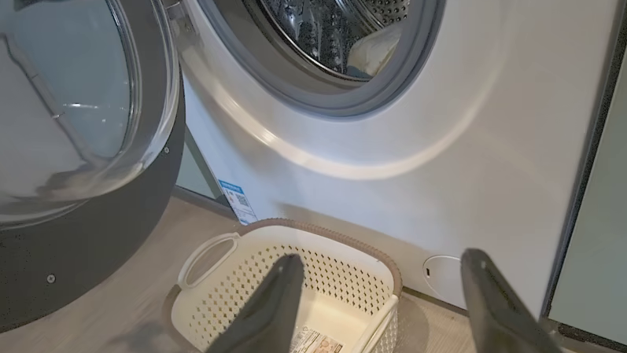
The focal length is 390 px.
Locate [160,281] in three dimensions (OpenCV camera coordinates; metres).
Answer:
(-0.309, 0.215, 0.823)

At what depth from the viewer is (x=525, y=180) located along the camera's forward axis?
0.347 metres

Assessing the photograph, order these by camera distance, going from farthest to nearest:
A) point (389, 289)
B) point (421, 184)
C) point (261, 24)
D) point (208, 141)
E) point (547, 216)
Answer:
1. point (208, 141)
2. point (261, 24)
3. point (389, 289)
4. point (421, 184)
5. point (547, 216)

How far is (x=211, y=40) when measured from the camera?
55.5cm

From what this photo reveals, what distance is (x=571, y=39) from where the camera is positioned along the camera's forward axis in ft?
0.849

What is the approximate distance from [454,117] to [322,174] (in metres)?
0.229

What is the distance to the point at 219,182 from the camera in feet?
2.571

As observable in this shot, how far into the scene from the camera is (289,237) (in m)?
0.628

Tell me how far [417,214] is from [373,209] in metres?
0.072

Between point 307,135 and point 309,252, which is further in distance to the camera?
point 309,252

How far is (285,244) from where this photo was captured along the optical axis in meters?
0.639

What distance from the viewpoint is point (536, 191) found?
0.345 metres

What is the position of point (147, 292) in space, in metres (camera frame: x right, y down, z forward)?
(-0.326, 0.233, 0.801)

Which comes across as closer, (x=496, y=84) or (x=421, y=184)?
(x=496, y=84)

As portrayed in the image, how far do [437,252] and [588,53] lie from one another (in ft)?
1.017

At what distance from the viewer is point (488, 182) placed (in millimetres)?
376

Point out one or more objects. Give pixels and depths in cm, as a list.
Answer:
- washing machine (431, 168): 41.5 cm
- clothes (375, 49): 58.6 cm

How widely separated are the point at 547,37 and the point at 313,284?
0.512 meters
